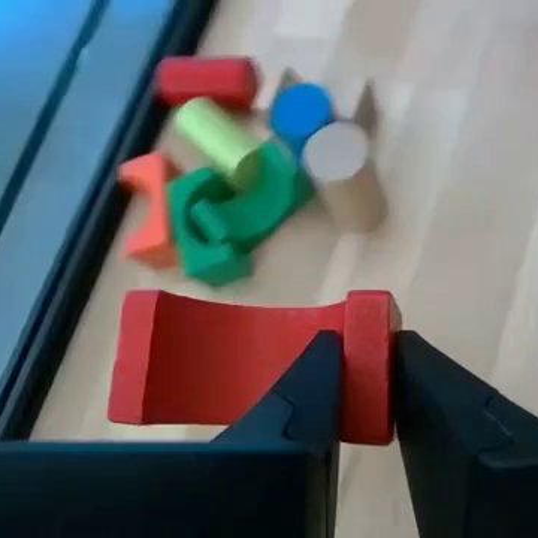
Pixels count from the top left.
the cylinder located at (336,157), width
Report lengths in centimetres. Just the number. 2.8
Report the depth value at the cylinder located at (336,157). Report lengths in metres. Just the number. 0.213
